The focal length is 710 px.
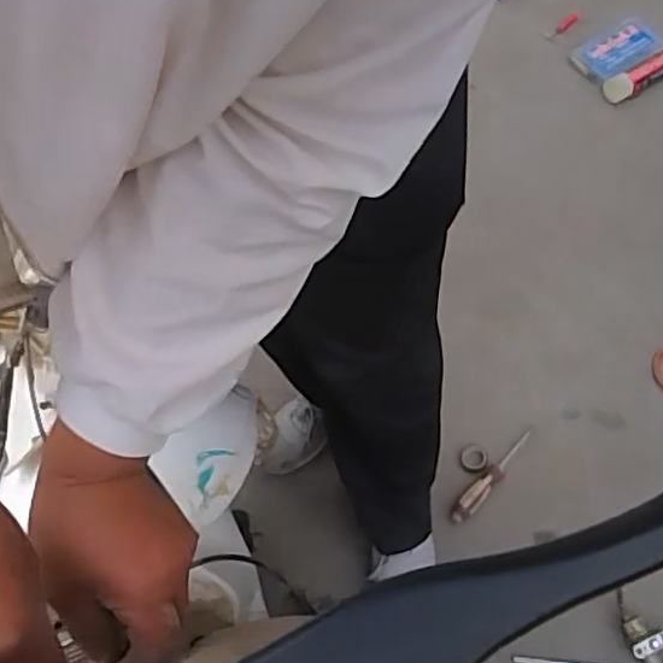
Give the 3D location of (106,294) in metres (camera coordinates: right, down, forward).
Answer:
(-0.099, -0.014, 0.341)

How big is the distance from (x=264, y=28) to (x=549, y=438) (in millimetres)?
1088

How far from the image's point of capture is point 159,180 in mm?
309

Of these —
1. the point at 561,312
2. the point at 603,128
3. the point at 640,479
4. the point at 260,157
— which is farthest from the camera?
the point at 603,128

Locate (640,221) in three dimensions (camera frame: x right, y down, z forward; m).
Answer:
(0.615, -0.214, 1.370)

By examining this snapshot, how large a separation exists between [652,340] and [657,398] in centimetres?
11.7

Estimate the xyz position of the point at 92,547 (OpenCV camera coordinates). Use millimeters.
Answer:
(-117, 109, 360)

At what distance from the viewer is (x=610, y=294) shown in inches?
51.56

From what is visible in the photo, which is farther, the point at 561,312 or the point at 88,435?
the point at 561,312

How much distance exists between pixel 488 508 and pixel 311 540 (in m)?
0.291

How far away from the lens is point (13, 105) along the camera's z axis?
243 mm

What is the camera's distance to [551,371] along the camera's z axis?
1267mm

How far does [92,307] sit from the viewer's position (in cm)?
34.0

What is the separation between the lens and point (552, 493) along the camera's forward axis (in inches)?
44.70

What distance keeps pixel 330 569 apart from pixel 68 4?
98.8 cm

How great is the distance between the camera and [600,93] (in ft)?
5.044

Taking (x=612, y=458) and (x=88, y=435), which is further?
(x=612, y=458)

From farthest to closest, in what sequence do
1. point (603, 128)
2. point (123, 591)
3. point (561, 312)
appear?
point (603, 128)
point (561, 312)
point (123, 591)

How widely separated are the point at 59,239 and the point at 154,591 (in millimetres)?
175

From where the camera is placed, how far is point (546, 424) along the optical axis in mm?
1204

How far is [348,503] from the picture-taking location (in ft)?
3.721

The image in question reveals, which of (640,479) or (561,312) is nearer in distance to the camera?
(640,479)

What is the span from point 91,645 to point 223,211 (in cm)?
23.9
